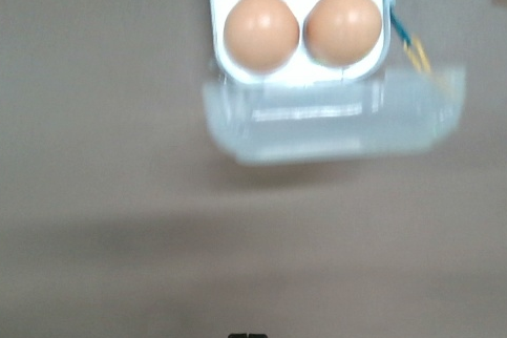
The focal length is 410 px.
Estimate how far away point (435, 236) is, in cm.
28.5
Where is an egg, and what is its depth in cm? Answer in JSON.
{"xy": [343, 26], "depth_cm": 20.9}
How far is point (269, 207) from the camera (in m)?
0.28
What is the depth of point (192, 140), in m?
0.26
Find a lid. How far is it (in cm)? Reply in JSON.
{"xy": [401, 112], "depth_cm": 21.0}
